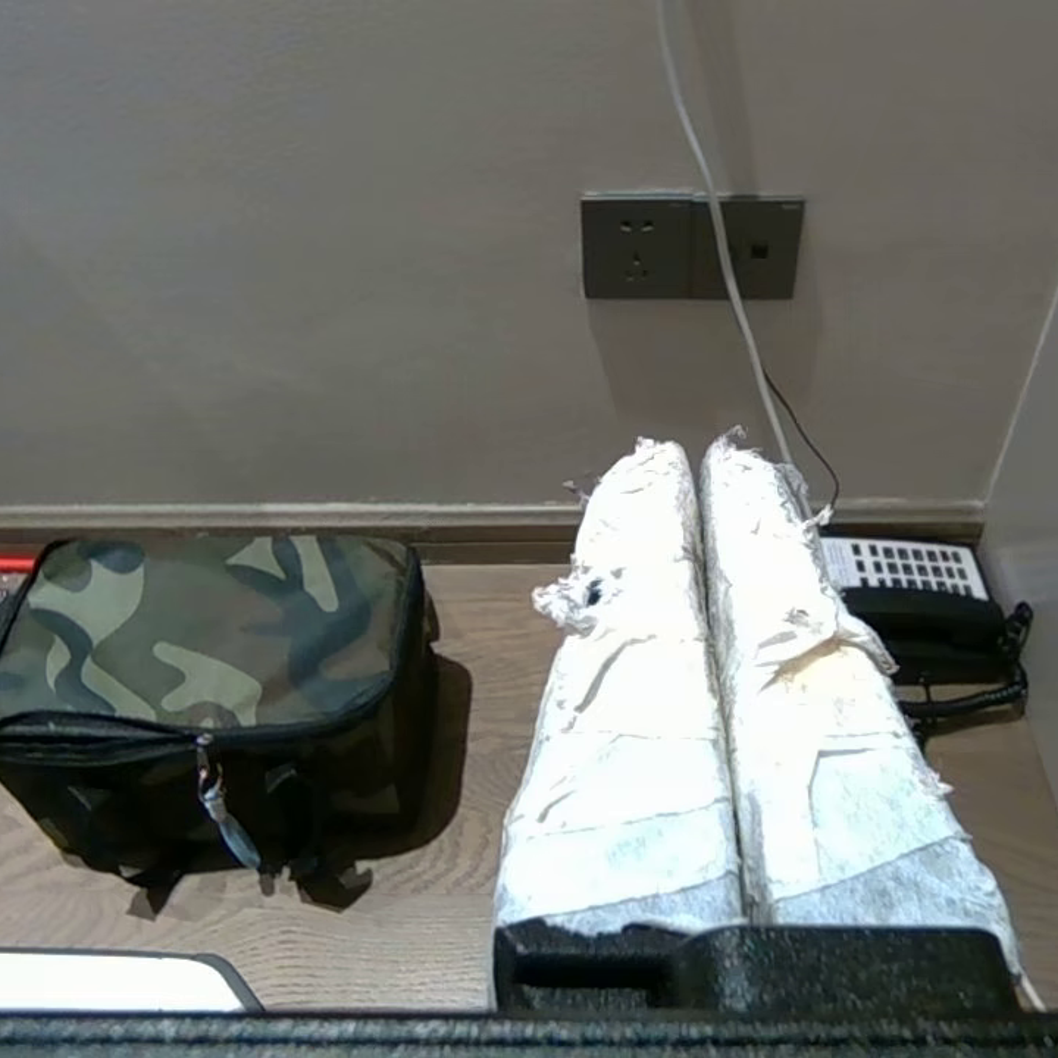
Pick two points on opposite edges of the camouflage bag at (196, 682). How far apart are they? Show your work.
Physical span: about 26.3 cm
Edges: (192, 855), (201, 534)
Span in pixels = sqrt((201 - 192)^2 + (855 - 534)^2) = 321 px
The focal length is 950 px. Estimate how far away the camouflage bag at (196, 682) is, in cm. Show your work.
Depth = focal length * physical span / span in pixels = 950 * 26.3 / 321 = 77.8 cm
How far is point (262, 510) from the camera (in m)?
0.978
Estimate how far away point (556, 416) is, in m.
0.893
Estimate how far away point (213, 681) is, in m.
0.704
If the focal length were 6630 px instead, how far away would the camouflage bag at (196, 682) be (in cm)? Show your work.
Depth = focal length * physical span / span in pixels = 6630 * 26.3 / 321 = 543.2 cm
